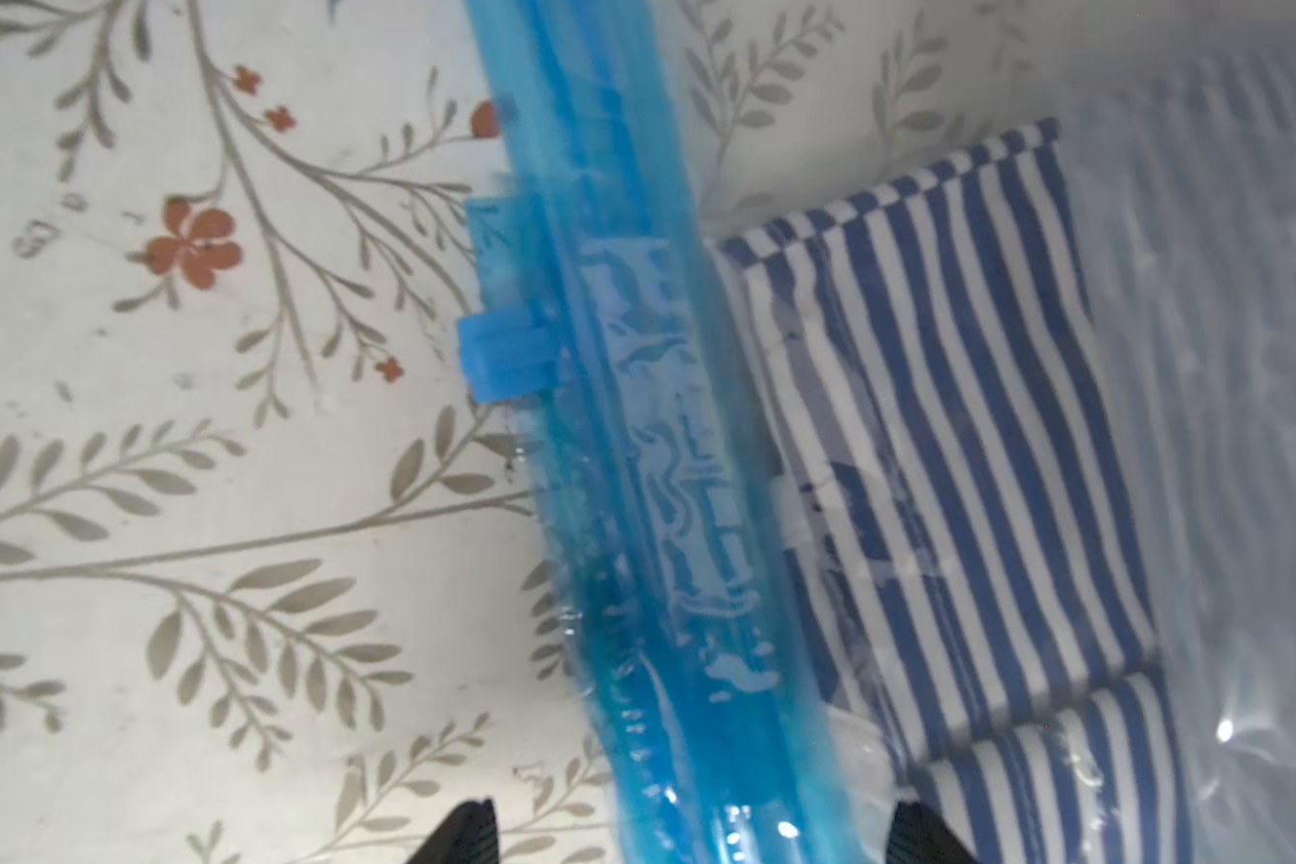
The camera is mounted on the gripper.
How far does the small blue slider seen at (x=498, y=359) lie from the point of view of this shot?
11.2 cm
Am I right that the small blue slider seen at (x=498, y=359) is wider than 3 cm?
No
